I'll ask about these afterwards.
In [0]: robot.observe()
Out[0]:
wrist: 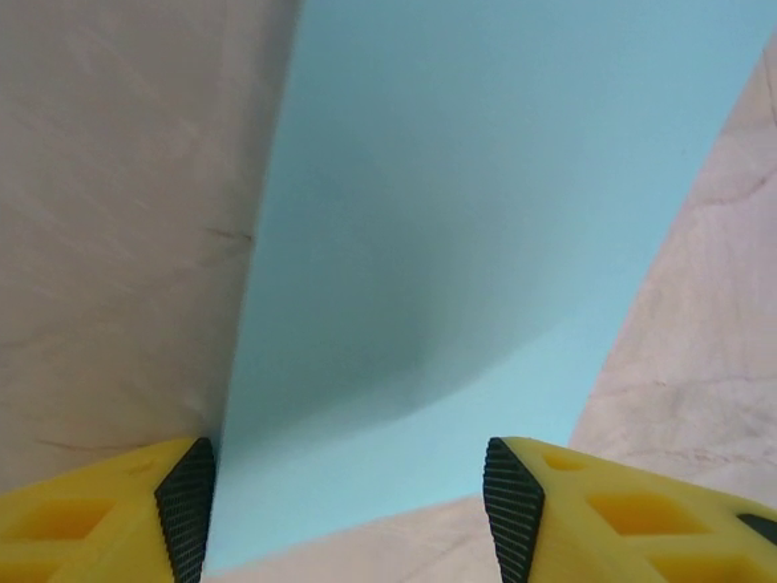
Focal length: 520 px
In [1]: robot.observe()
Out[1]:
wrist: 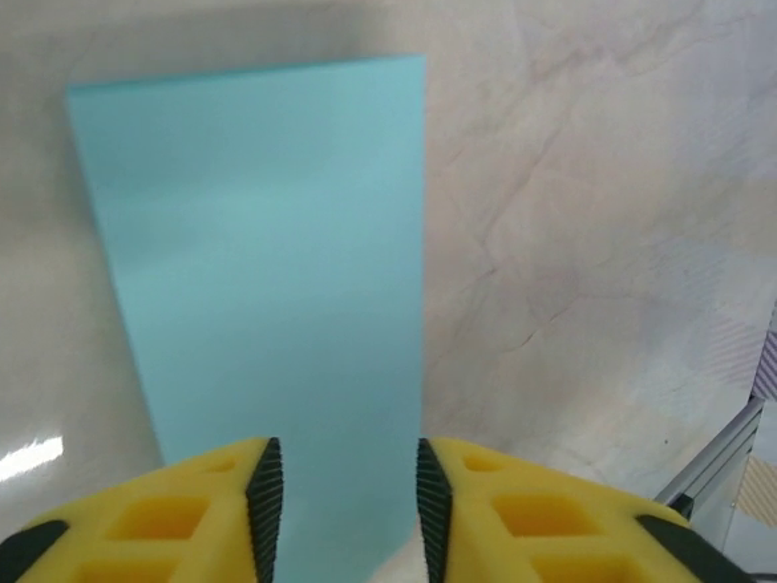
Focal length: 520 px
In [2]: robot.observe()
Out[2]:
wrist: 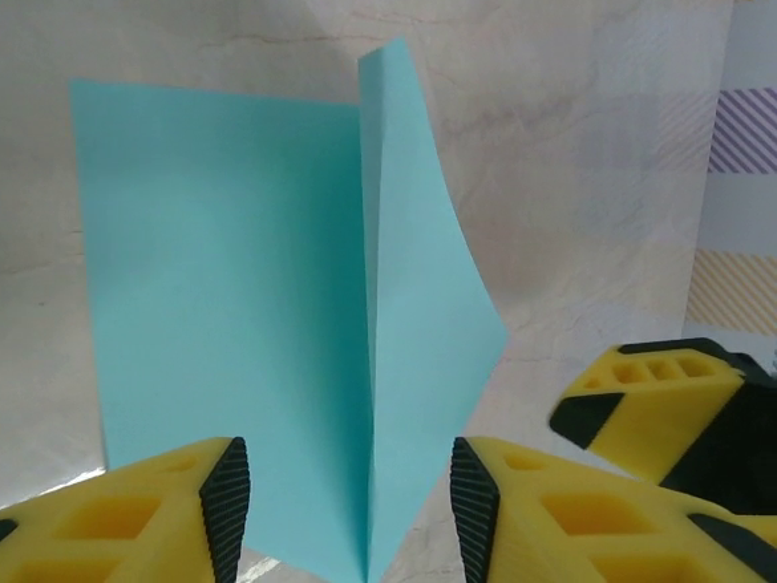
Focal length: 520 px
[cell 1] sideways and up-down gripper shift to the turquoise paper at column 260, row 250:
2.3 centimeters to the left, 1.6 centimeters up
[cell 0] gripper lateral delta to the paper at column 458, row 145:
1.9 centimeters to the right
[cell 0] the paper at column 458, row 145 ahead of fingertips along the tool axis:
2.2 centimeters
